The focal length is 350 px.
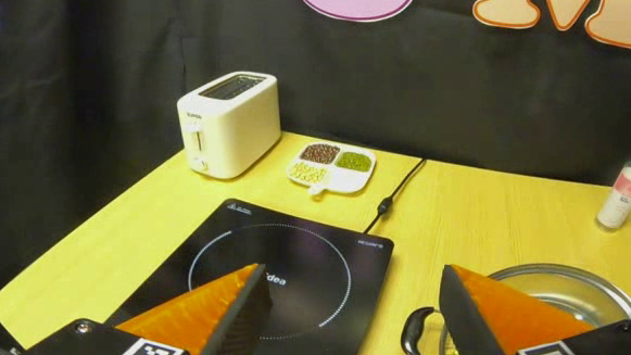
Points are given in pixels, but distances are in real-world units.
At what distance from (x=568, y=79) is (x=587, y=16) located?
136mm

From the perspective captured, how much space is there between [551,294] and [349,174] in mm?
434

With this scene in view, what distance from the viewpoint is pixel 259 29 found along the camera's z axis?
674 mm

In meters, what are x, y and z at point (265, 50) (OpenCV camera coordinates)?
(-0.115, -0.308, 0.701)

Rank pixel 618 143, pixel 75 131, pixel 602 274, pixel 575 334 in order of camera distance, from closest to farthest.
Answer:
pixel 575 334, pixel 602 274, pixel 618 143, pixel 75 131

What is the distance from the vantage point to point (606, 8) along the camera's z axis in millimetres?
347

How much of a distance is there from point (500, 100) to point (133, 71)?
0.824m

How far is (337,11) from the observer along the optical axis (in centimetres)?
57.9

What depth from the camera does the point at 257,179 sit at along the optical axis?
2.200ft

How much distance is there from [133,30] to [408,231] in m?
0.777

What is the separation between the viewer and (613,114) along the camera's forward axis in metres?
0.460

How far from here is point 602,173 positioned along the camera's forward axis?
542 millimetres

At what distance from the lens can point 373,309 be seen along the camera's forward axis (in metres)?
0.374

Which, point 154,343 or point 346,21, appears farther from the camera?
point 346,21

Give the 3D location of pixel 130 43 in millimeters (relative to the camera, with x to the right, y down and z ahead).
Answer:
(-458, -338, 693)

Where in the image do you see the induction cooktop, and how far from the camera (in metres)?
(303, 279), 0.418 metres

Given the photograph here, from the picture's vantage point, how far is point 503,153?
62.0cm

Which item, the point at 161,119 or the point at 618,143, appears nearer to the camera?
the point at 618,143
